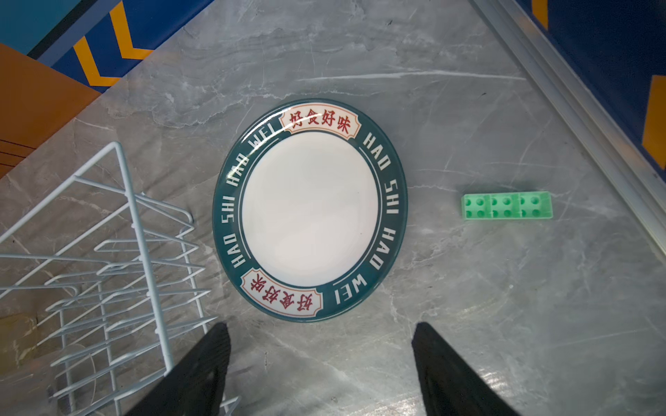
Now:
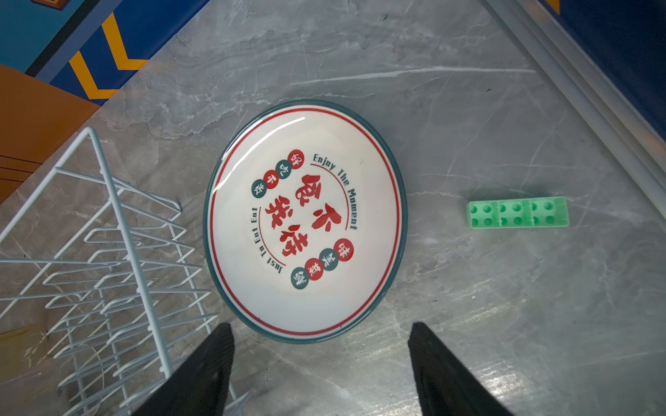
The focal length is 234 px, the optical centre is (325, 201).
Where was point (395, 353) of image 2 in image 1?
[391, 336]
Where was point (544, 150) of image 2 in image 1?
[531, 151]
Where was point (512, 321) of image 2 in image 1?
[500, 306]
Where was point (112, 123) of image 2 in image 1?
[113, 110]
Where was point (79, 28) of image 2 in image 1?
[87, 14]
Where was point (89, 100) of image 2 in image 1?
[90, 87]
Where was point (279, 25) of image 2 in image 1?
[287, 24]
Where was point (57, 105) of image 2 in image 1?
[57, 89]
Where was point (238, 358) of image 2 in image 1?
[237, 343]
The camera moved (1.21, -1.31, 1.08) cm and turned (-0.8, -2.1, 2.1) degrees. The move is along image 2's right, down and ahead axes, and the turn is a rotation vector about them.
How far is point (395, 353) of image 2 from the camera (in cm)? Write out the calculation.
Same point in image 1: (391, 336)
Lens distortion: small, but non-square pixels can throw off triangulation
Depth ≈ 20.5 cm
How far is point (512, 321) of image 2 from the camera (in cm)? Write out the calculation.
Same point in image 1: (500, 306)
Lens distortion: small, but non-square pixels can throw off triangulation
Depth ≈ 18.0 cm
